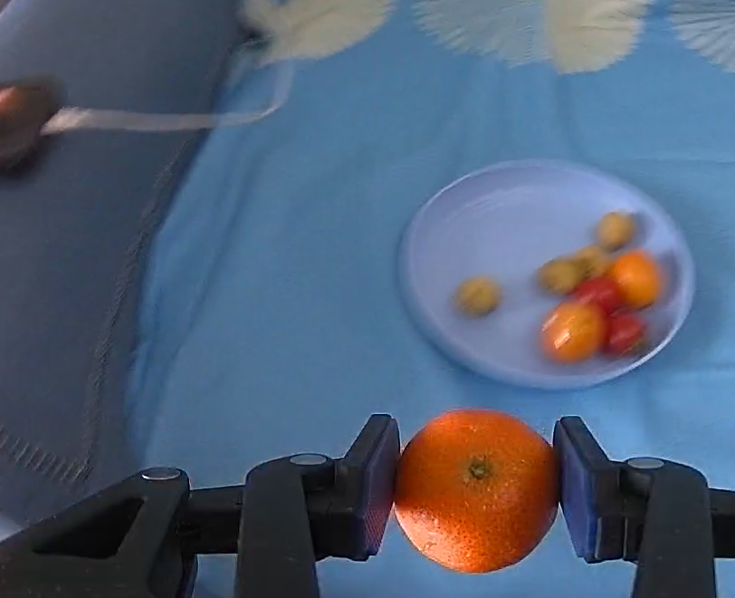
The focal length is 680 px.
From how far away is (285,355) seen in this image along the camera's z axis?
0.432 meters

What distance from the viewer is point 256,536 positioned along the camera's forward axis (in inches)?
3.26

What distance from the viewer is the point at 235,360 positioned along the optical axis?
433mm

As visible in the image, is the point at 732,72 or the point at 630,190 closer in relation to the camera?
the point at 630,190

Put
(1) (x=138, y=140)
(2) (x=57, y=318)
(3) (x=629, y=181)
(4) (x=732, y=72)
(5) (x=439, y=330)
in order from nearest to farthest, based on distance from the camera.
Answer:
1. (2) (x=57, y=318)
2. (5) (x=439, y=330)
3. (1) (x=138, y=140)
4. (3) (x=629, y=181)
5. (4) (x=732, y=72)

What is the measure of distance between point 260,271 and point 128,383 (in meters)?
0.123

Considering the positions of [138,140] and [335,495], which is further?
[138,140]

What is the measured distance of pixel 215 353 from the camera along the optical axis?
1.437 ft

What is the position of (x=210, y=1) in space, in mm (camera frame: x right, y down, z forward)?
(-154, -270, 571)

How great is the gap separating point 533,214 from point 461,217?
5.4 centimetres

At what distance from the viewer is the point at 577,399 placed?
39.0cm

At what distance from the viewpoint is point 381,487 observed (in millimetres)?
117

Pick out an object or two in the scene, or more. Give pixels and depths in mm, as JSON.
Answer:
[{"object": "plate", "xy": [445, 244], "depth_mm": 464}]

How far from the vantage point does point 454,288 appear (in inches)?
17.54

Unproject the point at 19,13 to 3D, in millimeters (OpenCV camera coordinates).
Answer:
(-289, -220, 455)

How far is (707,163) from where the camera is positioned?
505mm

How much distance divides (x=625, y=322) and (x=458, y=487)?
0.299 m

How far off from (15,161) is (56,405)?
0.441 ft
